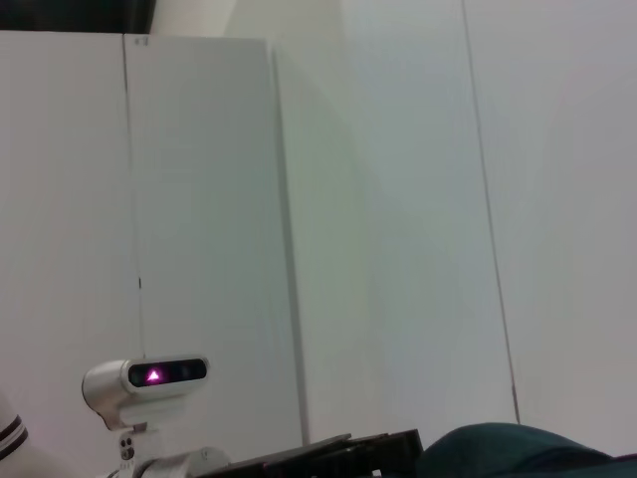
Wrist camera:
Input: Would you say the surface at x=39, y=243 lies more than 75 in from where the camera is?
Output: nope
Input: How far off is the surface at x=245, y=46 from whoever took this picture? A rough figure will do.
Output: 131 cm
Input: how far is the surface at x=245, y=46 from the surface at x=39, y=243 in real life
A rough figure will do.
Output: 58 cm
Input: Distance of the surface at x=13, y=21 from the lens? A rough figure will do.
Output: 296 cm
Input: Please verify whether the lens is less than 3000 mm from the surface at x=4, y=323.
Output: yep
